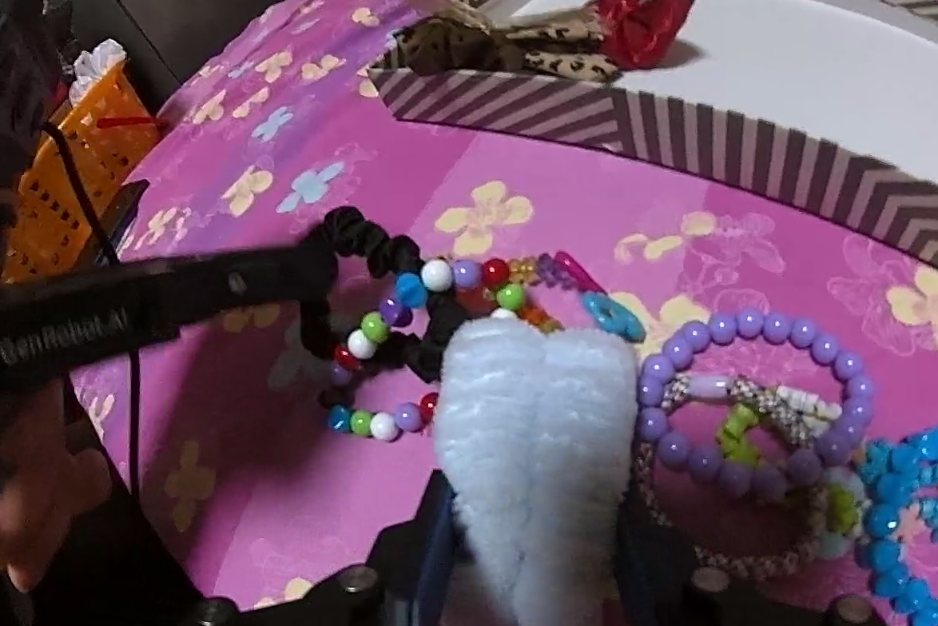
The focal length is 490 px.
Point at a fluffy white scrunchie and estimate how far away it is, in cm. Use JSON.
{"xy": [541, 446], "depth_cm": 10.8}
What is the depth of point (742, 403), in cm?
12.5
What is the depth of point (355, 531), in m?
0.148
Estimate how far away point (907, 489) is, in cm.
9.8
